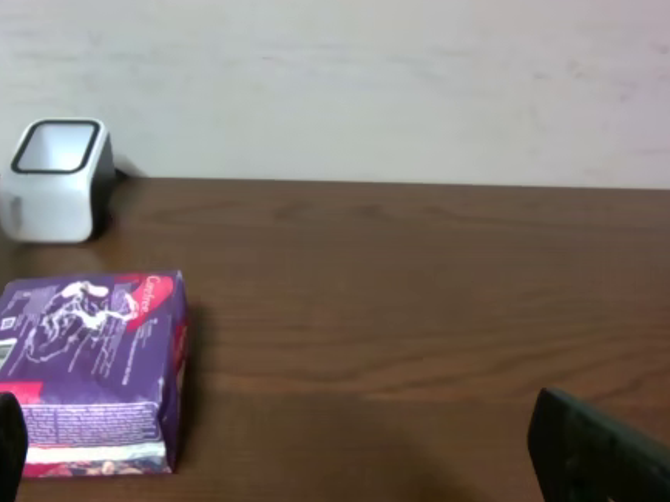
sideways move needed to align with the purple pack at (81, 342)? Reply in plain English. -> To line the gripper up with the purple pack at (81, 342), it needs to move 4.0 inches to the left.
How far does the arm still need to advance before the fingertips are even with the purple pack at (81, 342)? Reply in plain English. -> In the pointing direction, the distance still to close between the jaws and the purple pack at (81, 342) is 5.9 inches.
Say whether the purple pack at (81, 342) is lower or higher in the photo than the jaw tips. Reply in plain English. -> The purple pack at (81, 342) is higher in the photo.
